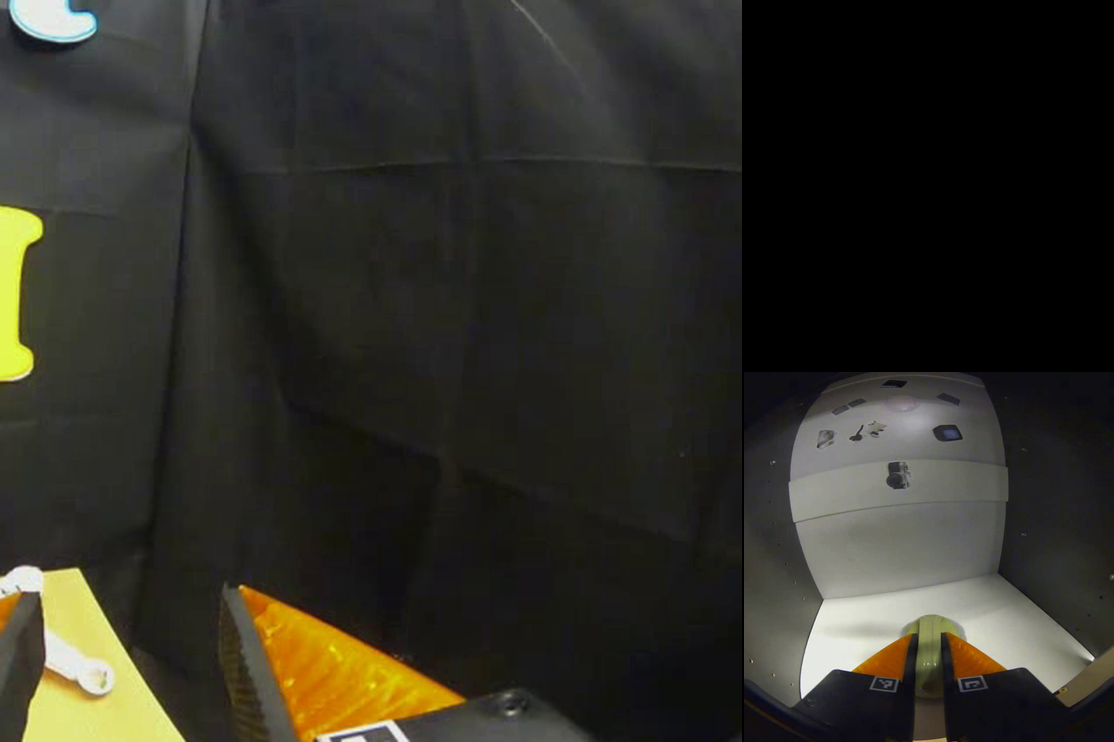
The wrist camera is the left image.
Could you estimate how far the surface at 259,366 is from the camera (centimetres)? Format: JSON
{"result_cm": 90.4}
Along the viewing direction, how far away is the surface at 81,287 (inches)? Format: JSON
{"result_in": 31.8}
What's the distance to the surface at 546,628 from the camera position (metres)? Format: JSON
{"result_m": 0.599}
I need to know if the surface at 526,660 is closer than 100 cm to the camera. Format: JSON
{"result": true}
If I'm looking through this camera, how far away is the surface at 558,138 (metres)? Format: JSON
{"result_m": 0.563}
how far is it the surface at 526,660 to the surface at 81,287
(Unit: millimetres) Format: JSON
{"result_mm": 912}
